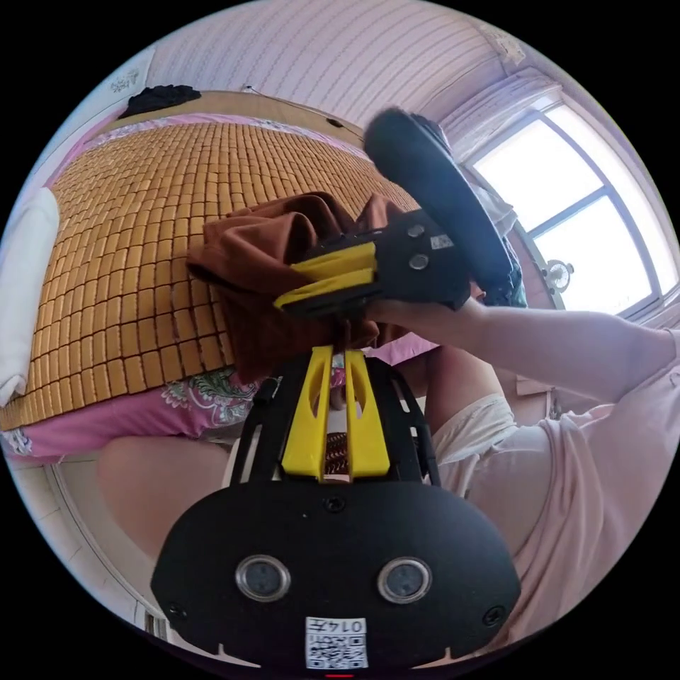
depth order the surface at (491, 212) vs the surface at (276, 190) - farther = the surface at (491, 212)
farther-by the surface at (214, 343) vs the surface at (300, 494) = 0.16 m
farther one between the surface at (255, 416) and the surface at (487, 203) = the surface at (487, 203)
